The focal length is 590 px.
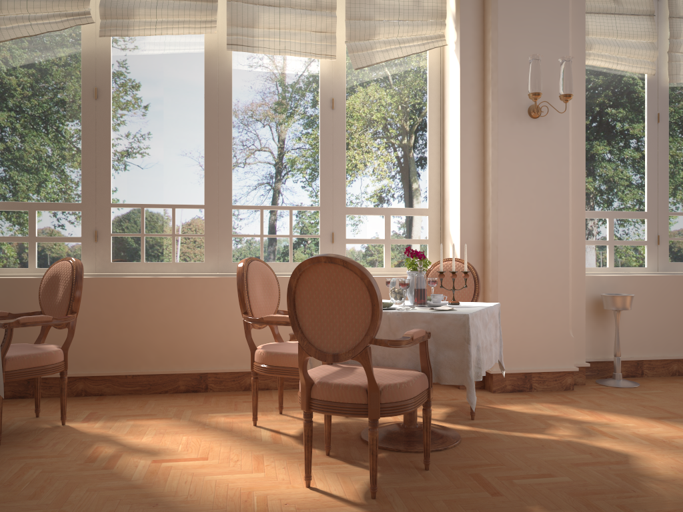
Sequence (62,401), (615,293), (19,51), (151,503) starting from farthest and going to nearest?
(615,293) > (19,51) > (62,401) > (151,503)

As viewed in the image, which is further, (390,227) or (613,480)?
(390,227)

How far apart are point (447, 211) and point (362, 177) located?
0.69 m

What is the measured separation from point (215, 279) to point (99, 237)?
87cm

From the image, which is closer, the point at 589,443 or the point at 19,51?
the point at 589,443

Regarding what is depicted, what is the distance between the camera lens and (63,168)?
410 cm

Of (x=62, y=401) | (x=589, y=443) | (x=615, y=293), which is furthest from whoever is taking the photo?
(x=615, y=293)

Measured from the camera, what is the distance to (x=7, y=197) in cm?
404

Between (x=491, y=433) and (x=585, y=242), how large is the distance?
7.40ft

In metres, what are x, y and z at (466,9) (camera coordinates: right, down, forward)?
(0.89, -1.80, 4.19)

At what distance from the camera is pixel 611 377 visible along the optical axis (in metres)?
4.59

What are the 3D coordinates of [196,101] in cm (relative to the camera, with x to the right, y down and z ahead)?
(-104, -116, 424)

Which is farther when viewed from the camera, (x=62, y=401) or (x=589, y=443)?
(x=62, y=401)

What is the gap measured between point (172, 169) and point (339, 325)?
2481 mm

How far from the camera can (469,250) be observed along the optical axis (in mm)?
4195

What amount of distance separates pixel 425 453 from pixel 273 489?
0.67 metres

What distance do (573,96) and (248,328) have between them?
2.92 metres

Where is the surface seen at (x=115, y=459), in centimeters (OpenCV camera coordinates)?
(-103, 90, 269)

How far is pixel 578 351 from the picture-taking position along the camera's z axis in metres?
4.33

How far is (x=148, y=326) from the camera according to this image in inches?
159

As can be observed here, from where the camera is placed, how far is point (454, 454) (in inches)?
109

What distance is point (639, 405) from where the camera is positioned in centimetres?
373

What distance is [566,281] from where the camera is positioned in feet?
13.6
